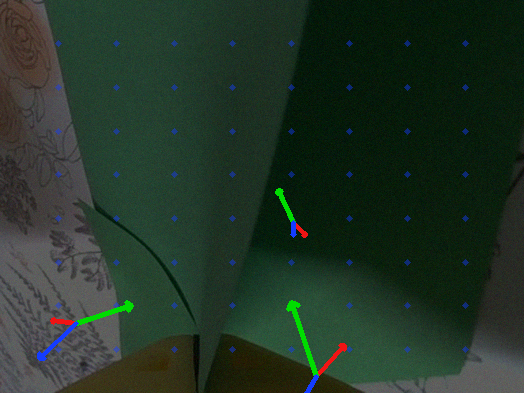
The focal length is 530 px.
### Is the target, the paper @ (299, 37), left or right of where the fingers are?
right

